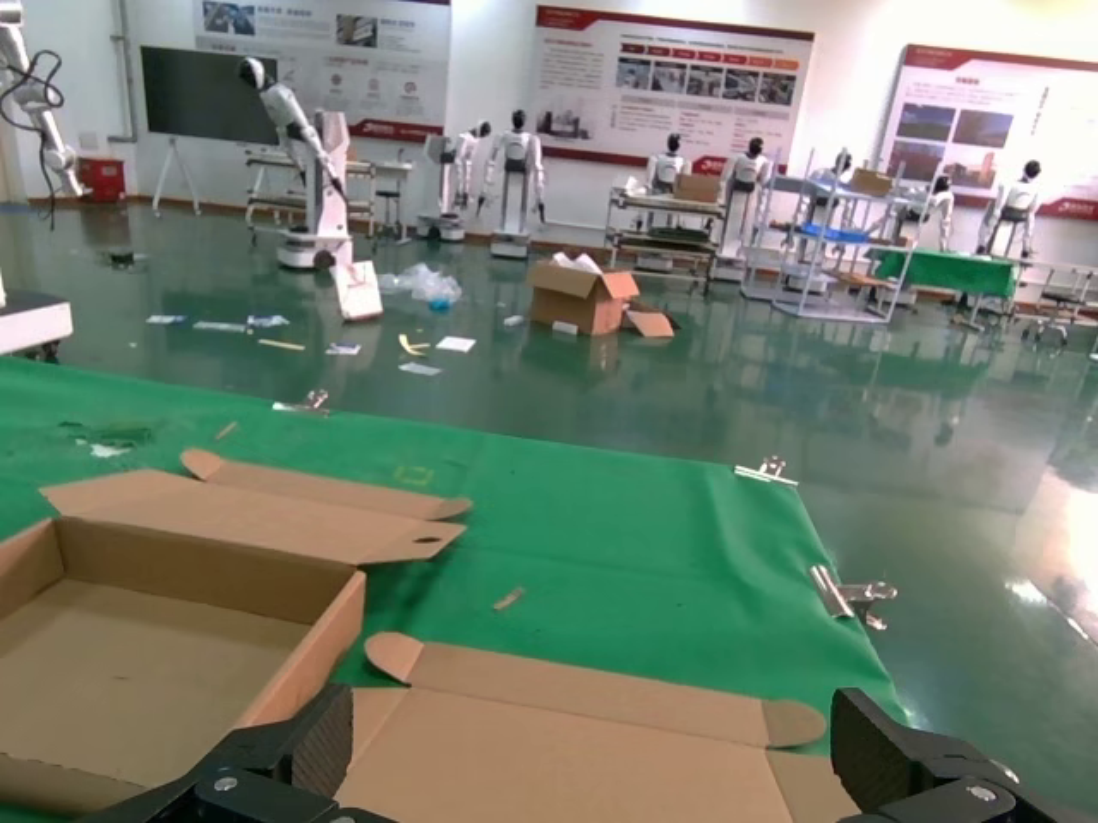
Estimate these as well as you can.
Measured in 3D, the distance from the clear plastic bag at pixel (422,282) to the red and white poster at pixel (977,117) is 215.1 inches.
